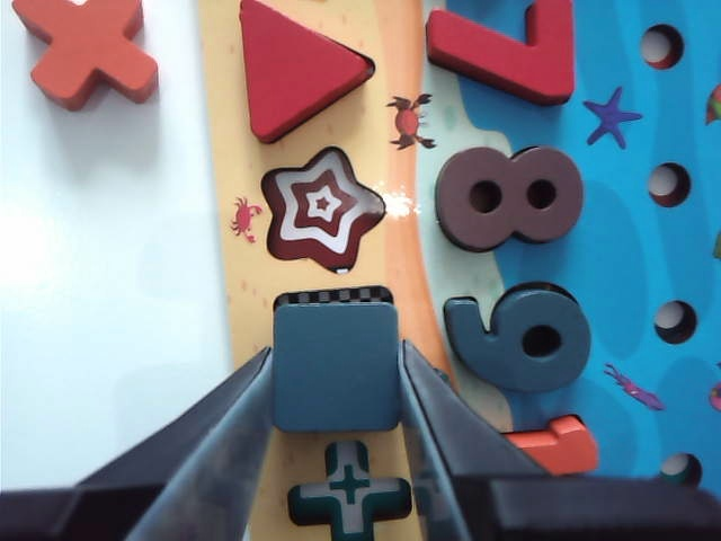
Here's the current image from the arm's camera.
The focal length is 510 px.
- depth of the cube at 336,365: 116 mm
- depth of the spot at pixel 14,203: 138 mm
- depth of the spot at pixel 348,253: 144 mm
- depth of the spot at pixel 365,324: 117 mm
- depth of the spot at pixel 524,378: 139 mm
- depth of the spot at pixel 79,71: 129 mm
